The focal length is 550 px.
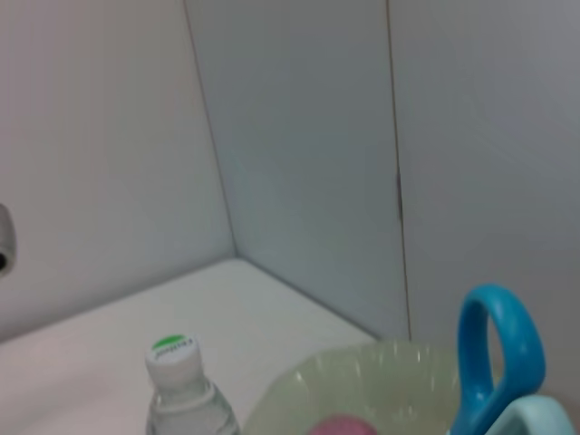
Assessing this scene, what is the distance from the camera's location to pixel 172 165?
2.638 feet

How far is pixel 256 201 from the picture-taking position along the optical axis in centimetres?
76.7

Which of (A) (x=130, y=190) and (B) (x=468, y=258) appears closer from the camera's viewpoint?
(B) (x=468, y=258)

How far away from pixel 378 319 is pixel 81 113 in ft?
1.515

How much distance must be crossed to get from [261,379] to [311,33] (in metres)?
0.353

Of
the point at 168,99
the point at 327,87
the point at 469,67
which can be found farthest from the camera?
the point at 168,99

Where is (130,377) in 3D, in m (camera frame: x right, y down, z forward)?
(-0.180, 0.173, 0.604)

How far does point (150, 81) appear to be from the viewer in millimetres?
760

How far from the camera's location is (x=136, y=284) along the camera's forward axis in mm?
817

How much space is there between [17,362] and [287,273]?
0.348 m

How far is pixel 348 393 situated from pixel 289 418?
0.215 ft

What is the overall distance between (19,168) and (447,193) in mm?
535

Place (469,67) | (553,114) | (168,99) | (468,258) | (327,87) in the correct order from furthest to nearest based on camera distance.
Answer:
(168,99) > (327,87) > (468,258) > (469,67) > (553,114)

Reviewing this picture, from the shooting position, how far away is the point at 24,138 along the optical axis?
2.276 feet

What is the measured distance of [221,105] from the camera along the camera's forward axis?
764mm

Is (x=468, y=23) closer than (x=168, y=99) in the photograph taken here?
Yes

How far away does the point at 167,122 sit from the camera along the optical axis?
2.578 feet

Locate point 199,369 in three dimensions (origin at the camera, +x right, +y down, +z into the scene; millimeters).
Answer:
(-58, 90, 330)

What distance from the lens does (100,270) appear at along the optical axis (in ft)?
2.575

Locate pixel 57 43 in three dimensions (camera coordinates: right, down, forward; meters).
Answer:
(-0.297, -0.218, 0.689)

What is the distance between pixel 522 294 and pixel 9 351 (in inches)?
23.77

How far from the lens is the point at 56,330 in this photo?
2.380 feet

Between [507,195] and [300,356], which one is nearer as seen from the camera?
[507,195]
